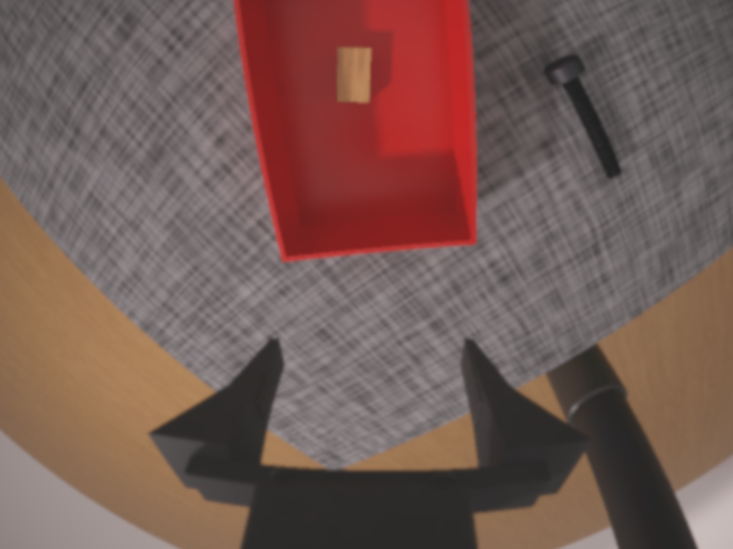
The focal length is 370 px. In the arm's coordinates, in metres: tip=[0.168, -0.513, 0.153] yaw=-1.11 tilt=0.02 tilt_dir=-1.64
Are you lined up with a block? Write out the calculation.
Block: at (353, 74)
Where the gripper would land: (375, 190)
Offset right in the picture ≈ -0.013 m
Offset up in the picture ≈ 0.088 m
Picture right, in the arm's axes = (cos(yaw), sin(yaw)) = (cos(-1.11), sin(-1.11)) = (0.445, -0.896)
Picture up, in the arm's axes = (-sin(yaw), cos(yaw)) = (0.896, 0.445)
Move = offset right * picture right + offset up * picture up = -0.013 * (0.445, -0.896) + 0.088 * (0.896, 0.445) = (0.073, 0.051) m
New position = tip + move = (0.168, -0.513) + (0.073, 0.051) = (0.241, -0.462) m
Distance to move = sqrt(0.073^2 + 0.051^2) = 0.089 m
Lined up (within 0.02 m)? 0.089 >= 0.02, so no
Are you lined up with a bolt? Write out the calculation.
Bolt: at (584, 109)
Where the gripper would land: (375, 190)
Offset right in the picture ≈ 0.152 m
Offset up in the picture ≈ 0.076 m
Picture right, in the arm's axes = (cos(yaw), sin(yaw)) = (cos(-1.11), sin(-1.11)) = (0.445, -0.896)
Picture up, in the arm's axes = (-sin(yaw), cos(yaw)) = (0.896, 0.445)
Move = offset right * picture right + offset up * picture up = 0.152 * (0.445, -0.896) + 0.076 * (0.896, 0.445) = (0.136, -0.102) m
New position = tip + move = (0.168, -0.513) + (0.136, -0.102) = (0.304, -0.615) m
Distance to move = sqrt(0.136^2 + (-0.102)^2) = 0.170 m
Lined up (within 0.02 m)? 0.170 >= 0.02, so no
